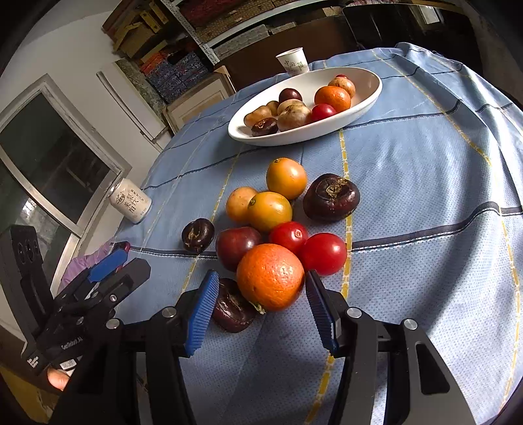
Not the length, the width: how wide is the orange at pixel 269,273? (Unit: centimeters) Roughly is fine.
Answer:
4
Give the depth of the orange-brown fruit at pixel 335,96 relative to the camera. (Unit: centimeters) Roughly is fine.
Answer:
20
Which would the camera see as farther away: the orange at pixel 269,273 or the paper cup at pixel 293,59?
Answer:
paper cup
